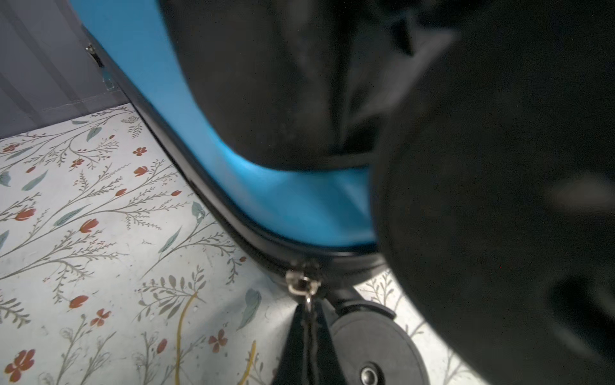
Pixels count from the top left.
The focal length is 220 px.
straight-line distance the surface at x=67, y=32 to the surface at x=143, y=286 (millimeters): 387
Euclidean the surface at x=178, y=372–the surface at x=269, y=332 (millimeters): 62
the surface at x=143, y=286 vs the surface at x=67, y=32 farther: surface at x=67, y=32
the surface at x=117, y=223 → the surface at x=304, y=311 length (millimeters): 228
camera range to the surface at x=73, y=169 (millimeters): 262
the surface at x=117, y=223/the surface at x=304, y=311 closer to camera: surface at x=304, y=311
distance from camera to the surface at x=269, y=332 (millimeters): 155
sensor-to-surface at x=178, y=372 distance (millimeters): 141
